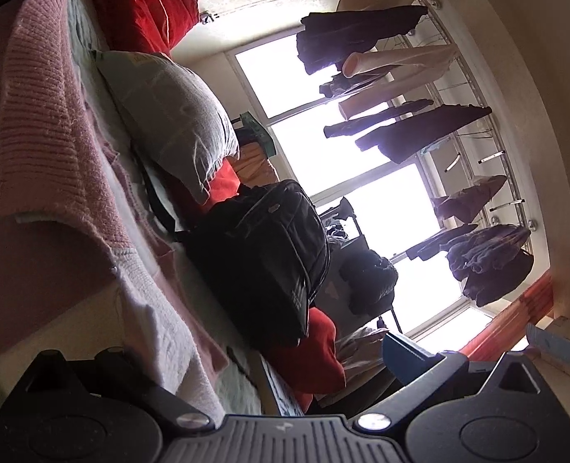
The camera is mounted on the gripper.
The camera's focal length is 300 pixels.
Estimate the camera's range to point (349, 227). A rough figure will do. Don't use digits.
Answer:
One hundred ninety-six centimetres
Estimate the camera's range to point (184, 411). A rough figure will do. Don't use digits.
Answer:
Six centimetres
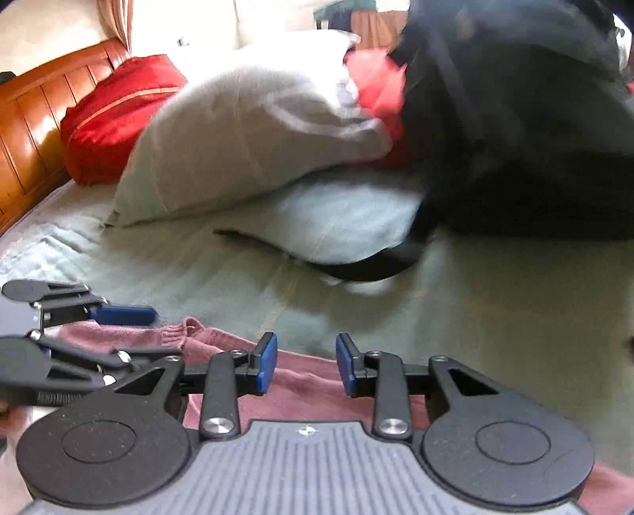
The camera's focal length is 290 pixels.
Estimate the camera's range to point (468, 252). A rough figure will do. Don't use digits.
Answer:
Twenty-four centimetres
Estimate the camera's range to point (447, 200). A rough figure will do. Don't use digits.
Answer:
Twenty-three centimetres
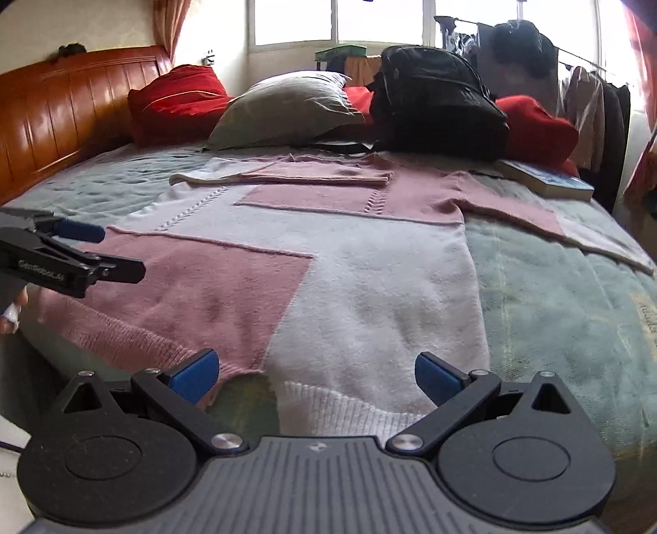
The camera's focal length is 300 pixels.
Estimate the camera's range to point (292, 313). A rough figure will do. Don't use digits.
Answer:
Twenty-two centimetres
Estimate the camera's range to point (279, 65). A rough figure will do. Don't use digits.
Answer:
Two hundred twenty centimetres
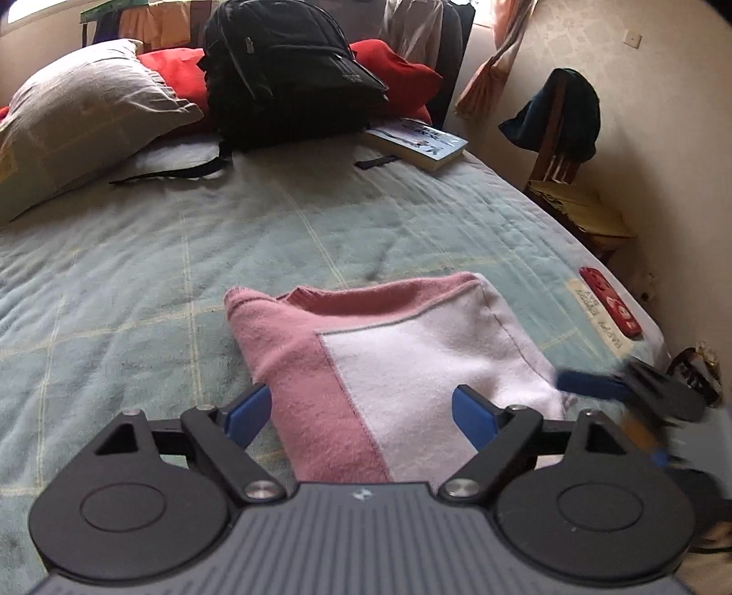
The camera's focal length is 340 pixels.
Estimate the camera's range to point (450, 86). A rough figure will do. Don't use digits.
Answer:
One hundred seventy-two centimetres
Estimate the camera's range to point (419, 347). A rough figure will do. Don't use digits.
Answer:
Twenty-seven centimetres
